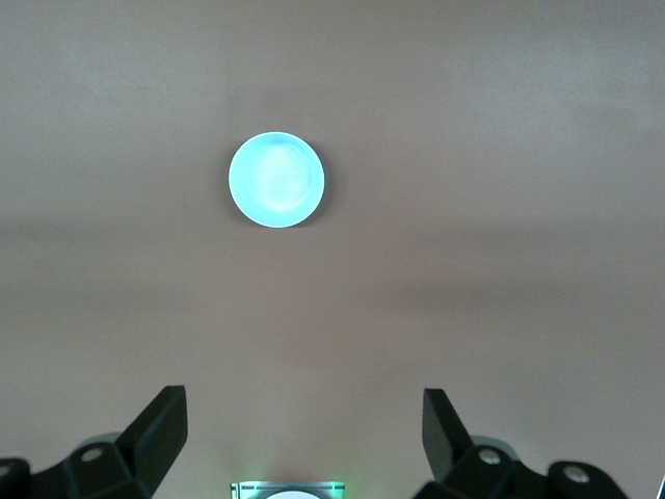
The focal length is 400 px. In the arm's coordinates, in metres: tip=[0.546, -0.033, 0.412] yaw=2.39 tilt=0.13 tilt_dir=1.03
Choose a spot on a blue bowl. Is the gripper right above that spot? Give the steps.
Blue bowl: at (275, 172)
Spot straight below the gripper: (316, 221)
Gap right in the image ~ -0.053 m
Gap up in the image ~ 0.070 m
Image right, in the arm's axes = (cos(yaw), sin(yaw)) = (cos(2.39), sin(2.39)) = (-0.731, 0.683)
Image up, in the arm's axes = (-sin(yaw), cos(yaw)) = (-0.683, -0.731)
Move = gap right * image right + gap up * image up = -0.053 * (-0.731, 0.683) + 0.070 * (-0.683, -0.731) = (-0.009, -0.087) m
Goal = tip + move = (0.546, -0.033) + (-0.009, -0.087) = (0.537, -0.120) m
Length of the move = sqrt((-0.009)**2 + (-0.087)**2) = 0.087 m
Lined up (within 0.02 m)? 0.087 >= 0.02, so no
